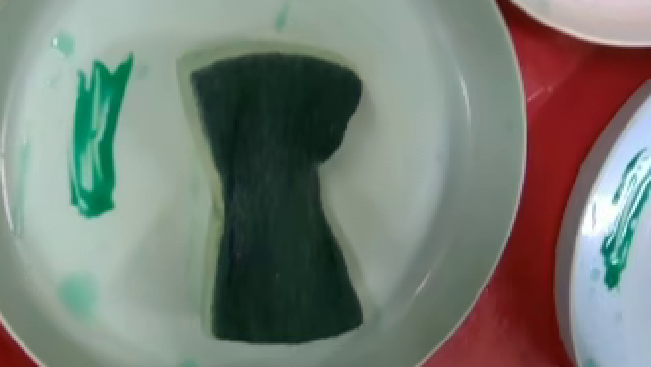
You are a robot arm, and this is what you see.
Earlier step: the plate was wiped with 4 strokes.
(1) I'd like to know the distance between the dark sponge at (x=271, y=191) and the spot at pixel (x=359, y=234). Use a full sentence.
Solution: The 3D distance between the dark sponge at (x=271, y=191) and the spot at pixel (x=359, y=234) comes to 5.1 cm.
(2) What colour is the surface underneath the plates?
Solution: The surface is red.
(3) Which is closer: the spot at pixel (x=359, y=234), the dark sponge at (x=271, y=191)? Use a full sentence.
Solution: Between the spot at pixel (x=359, y=234) and the dark sponge at (x=271, y=191), the one more in the foreground is the dark sponge at (x=271, y=191).
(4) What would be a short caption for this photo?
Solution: Sponge on a marked plate
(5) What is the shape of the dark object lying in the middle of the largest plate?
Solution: It is roughly an hourglass shape, with a narrow waist and wider ends.
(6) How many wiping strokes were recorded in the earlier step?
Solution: The earlier step recorded 4 strokes.
